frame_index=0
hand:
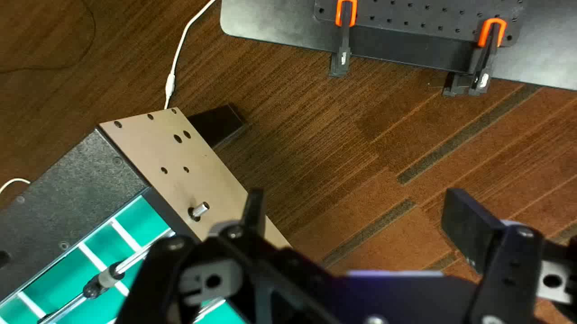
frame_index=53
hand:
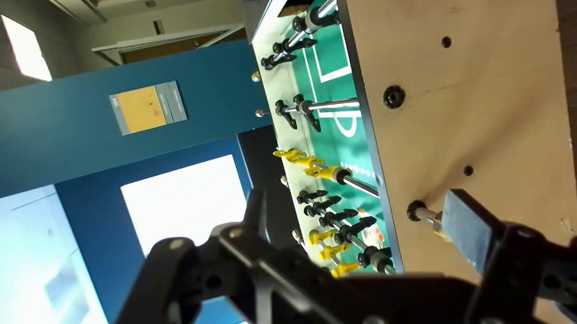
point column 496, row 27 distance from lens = 0.4 meters
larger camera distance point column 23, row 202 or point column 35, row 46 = Point column 35, row 46
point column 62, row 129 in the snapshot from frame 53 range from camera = 1.8 meters
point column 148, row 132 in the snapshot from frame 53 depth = 1.9 meters
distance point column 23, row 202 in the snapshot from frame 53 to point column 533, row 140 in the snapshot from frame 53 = 3.3 meters
